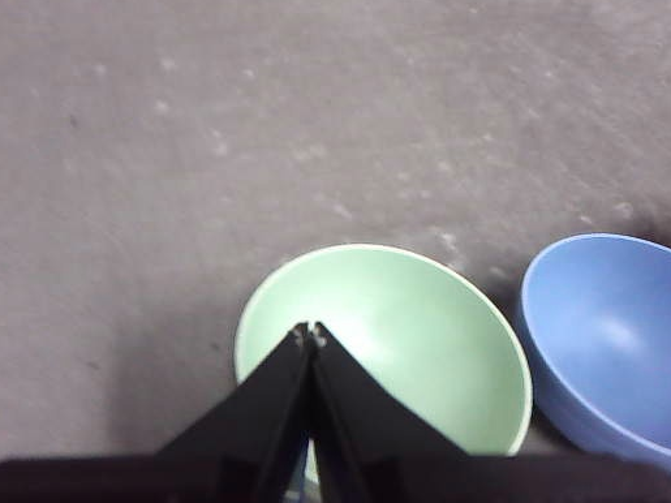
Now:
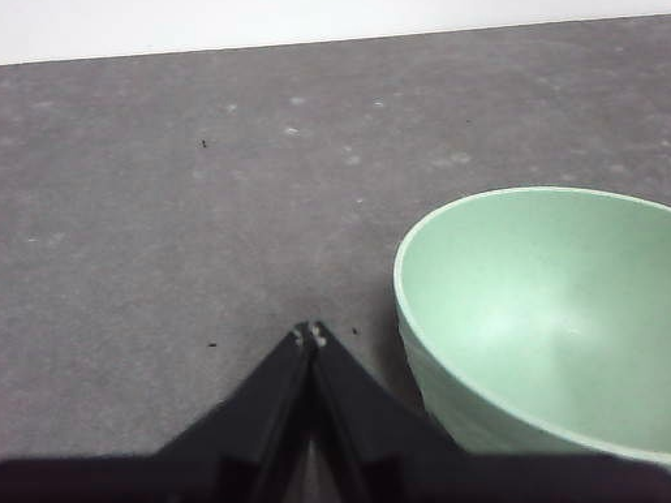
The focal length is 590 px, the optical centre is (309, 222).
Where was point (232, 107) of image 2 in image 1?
[101, 70]
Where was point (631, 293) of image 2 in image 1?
[419, 325]
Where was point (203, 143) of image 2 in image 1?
[73, 121]
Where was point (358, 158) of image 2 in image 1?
[226, 146]
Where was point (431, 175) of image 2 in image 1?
[290, 169]
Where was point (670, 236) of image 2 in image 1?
[447, 290]
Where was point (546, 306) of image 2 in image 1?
[361, 329]
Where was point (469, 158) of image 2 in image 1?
[325, 150]
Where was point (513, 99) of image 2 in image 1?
[372, 75]
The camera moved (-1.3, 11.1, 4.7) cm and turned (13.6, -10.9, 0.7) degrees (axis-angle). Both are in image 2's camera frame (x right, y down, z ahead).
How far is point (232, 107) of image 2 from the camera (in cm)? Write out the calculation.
Same point in image 1: (101, 70)
Lens distortion: small
Without the rotation = (101, 70) rotated by (-13.6, 10.9, -0.7) degrees = (224, 219)
Disparity in y = 219 - 107 = 112 px
Pixels from centre = 219 - 222 = -3 px
Depth = (focal length · move down - pixels from centre · move ahead) / disparity = (590 · 11.1 - (-3) · 4.7) / 112 = (6549 - (-14.1)) / 112 = 6563.1 / 112 = 58.6 cm
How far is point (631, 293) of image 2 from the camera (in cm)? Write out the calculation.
Same point in image 1: (419, 325)
Lens distortion: small
Without the rotation = (419, 325) rotated by (-13.6, 10.9, -0.7) degrees = (558, 488)
Disparity in y = 488 - 293 = 195 px
Pixels from centre = 488 - 222 = 266 px
Depth = (focal length · move down - pixels from centre · move ahead) / disparity = (590 · 11.1 - 266 · 4.7) / 195 = (6549 - 1250.2) / 195 = 5298.8 / 195 = 27.2 cm
